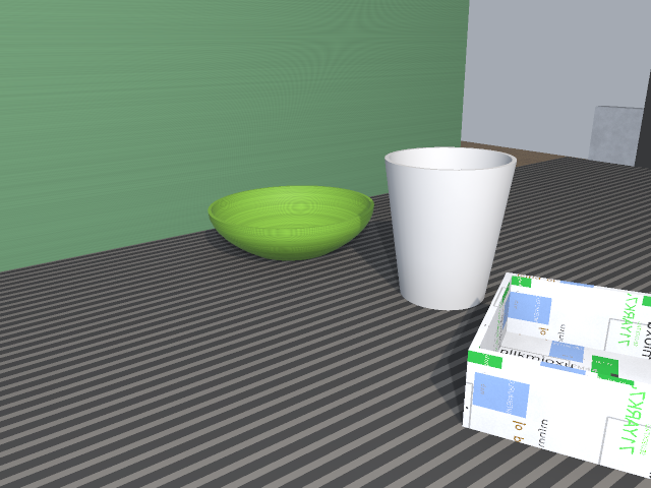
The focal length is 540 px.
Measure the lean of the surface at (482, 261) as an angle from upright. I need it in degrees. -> 8
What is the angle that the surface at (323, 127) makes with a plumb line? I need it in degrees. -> 0
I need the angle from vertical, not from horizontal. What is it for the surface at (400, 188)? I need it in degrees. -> 8
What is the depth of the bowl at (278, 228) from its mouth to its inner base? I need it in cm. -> 4
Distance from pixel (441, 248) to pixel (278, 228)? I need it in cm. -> 23
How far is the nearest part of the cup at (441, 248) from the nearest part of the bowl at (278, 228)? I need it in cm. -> 5
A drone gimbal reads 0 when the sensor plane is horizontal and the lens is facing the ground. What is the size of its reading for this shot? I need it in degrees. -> 71
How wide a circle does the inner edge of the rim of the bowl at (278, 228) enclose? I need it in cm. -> 15
